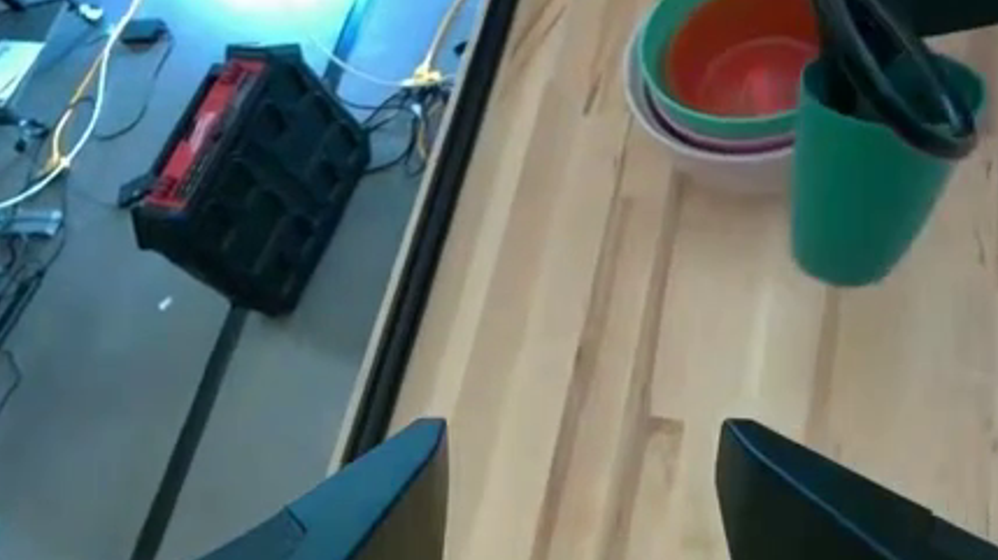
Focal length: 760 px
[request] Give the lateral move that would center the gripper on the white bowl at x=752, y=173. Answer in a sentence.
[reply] I need to move sideways to line up with the white bowl at x=752, y=173, and the move is 14.2 centimeters to the right.
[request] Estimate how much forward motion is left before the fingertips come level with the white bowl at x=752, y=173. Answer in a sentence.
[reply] To be level with the white bowl at x=752, y=173, the gripper must still advance 38.6 centimeters.
